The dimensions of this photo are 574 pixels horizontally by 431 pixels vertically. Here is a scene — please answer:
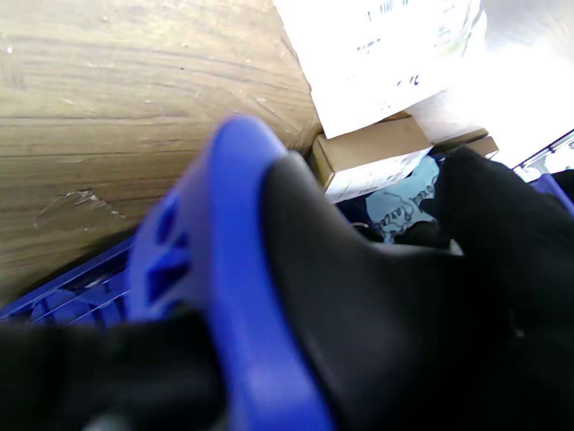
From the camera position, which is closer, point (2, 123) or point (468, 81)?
point (2, 123)

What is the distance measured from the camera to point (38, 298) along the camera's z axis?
33.0cm

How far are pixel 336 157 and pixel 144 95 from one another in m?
0.165

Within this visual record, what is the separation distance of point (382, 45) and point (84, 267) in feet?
1.039

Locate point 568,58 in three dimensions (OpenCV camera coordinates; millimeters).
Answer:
(363, -203, 373)

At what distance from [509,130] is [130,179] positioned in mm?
613

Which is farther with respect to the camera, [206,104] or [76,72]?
[206,104]

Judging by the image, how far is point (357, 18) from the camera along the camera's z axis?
18.2cm

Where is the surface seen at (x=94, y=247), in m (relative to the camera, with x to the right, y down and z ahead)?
(-0.183, 0.031, 0.339)

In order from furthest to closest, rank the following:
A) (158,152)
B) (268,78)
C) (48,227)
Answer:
1. (48,227)
2. (158,152)
3. (268,78)

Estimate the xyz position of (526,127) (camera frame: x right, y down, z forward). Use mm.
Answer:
(467, -173, 580)

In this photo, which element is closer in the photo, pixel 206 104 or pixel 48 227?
pixel 206 104

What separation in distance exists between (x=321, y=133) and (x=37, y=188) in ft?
0.721

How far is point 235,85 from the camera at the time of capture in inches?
8.59

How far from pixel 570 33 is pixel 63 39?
457 millimetres

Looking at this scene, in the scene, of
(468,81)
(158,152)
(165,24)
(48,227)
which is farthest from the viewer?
(468,81)

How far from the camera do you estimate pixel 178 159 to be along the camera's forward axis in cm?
26.6

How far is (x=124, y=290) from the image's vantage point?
28.5cm

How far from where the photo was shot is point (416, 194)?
18.08 inches

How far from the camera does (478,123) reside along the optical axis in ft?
1.489

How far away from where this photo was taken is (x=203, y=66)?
19.7 centimetres

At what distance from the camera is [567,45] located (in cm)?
33.9

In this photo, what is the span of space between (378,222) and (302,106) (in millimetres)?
237
